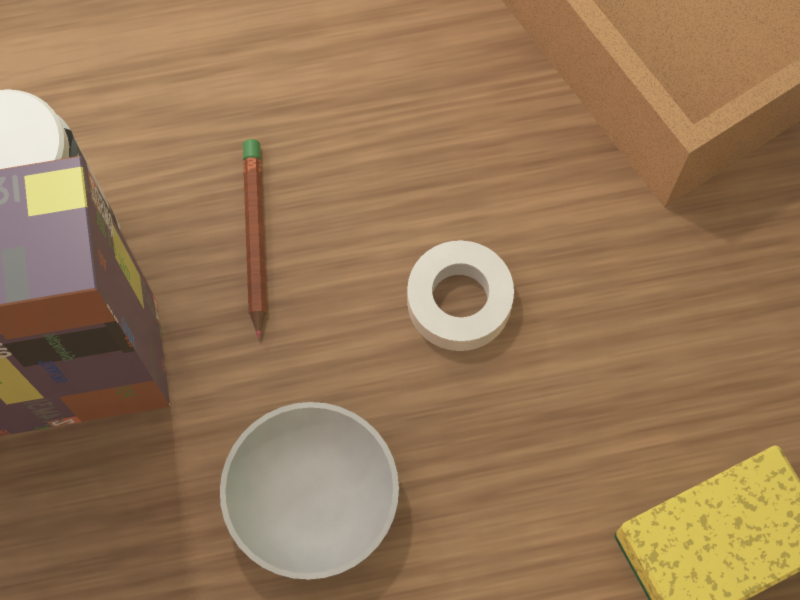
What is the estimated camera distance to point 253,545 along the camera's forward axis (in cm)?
73.0

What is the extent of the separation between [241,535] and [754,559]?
26.5cm

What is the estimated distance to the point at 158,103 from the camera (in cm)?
83.6

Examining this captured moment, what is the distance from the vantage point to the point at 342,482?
29.80 inches

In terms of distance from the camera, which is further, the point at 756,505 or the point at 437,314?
the point at 437,314

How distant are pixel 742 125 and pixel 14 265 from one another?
39.6cm

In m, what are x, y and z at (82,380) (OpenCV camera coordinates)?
(-0.160, 0.041, 0.702)

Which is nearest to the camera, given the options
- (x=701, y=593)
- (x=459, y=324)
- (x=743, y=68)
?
(x=701, y=593)

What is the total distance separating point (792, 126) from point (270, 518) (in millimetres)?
383

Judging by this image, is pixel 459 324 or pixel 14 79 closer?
pixel 459 324

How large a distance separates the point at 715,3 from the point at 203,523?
43.7 centimetres

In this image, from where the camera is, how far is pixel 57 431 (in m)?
0.771

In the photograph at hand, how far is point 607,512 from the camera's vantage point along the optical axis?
0.755m

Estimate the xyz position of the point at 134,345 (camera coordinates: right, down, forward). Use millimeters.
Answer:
(-128, 22, 674)

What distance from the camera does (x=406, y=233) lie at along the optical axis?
2.652 ft

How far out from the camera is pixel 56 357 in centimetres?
66.2

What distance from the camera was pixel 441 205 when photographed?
0.814m

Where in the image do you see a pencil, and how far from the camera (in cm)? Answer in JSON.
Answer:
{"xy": [254, 233], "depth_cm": 79.8}
